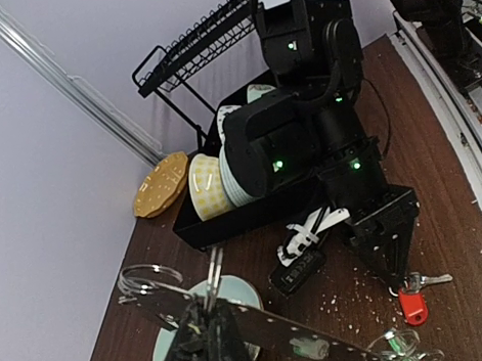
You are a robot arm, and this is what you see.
Operator: What distance along the pointing axis separates the jaws from the red-tagged key near (412, 303)? [m]
Robot: 0.116 m
Operator: Which horizontal and vertical shift centers the end effector on the red-tagged key near (412, 303)? [m]
Robot: 0.197 m right, 0.165 m down
